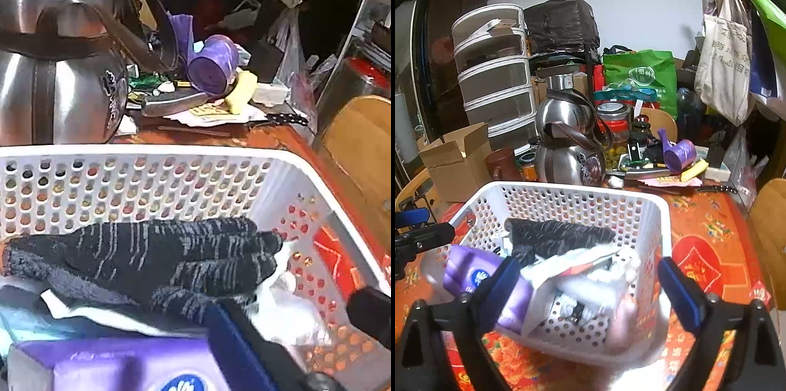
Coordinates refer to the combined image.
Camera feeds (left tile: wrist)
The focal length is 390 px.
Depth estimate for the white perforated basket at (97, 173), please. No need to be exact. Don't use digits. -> twenty-seven centimetres
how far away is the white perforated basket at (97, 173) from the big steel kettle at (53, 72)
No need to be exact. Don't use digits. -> ten centimetres
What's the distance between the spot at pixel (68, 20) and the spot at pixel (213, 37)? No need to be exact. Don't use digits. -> thirty-six centimetres
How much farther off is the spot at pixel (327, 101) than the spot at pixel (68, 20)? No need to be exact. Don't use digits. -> one hundred eighty-eight centimetres
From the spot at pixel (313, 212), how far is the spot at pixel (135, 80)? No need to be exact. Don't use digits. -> thirty-one centimetres
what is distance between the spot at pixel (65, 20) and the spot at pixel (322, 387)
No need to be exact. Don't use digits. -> thirty centimetres
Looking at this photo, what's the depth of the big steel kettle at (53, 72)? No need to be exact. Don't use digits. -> thirty centimetres
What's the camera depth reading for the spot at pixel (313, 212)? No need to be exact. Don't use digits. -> thirty-two centimetres
